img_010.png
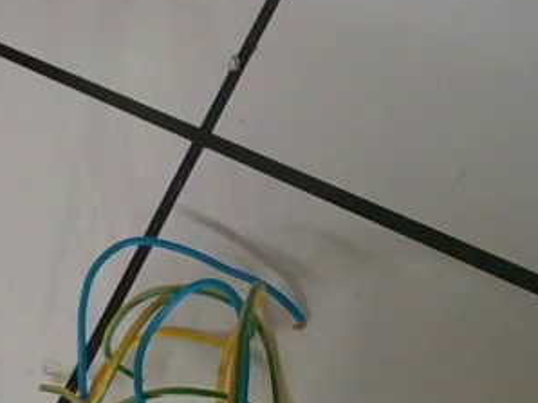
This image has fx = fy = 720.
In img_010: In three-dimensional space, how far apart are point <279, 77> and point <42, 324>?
Close to 8.9 centimetres.
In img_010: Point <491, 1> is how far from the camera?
16.5 centimetres from the camera.
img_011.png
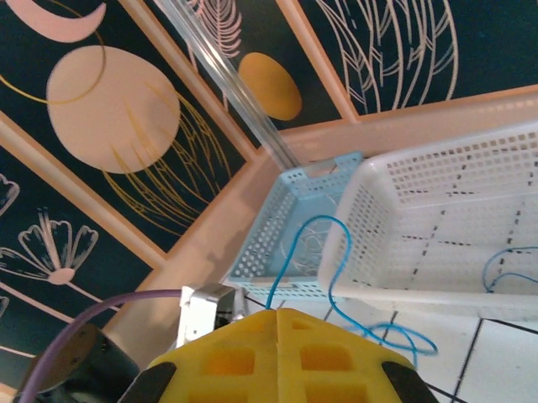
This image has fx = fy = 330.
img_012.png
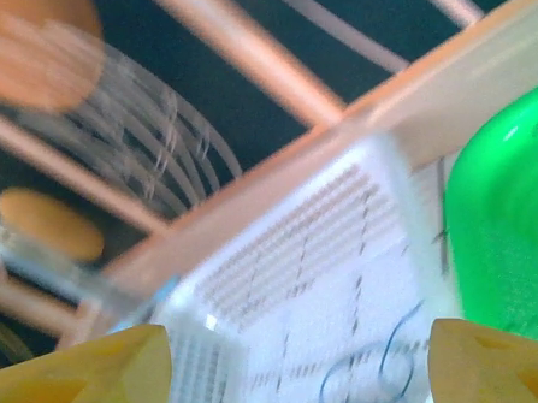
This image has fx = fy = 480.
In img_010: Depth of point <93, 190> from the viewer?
Close to 18.9 centimetres.
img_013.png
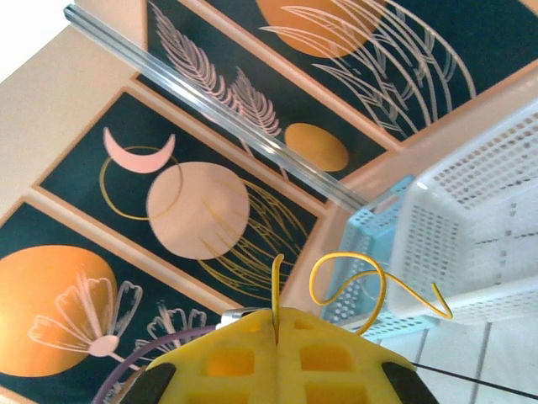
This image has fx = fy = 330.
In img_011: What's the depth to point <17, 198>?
58.1 centimetres or so.
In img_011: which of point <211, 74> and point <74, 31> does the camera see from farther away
I think point <211, 74>.
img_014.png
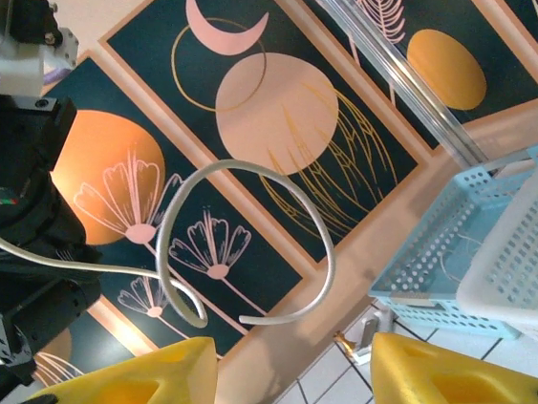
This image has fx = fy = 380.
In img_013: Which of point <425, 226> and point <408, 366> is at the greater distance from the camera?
Farther: point <425, 226>
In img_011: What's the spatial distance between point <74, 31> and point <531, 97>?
Around 76.8 centimetres, point to point.
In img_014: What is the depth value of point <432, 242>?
62.7 centimetres, roughly.
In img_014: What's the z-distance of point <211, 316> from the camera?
The depth is 76.7 centimetres.
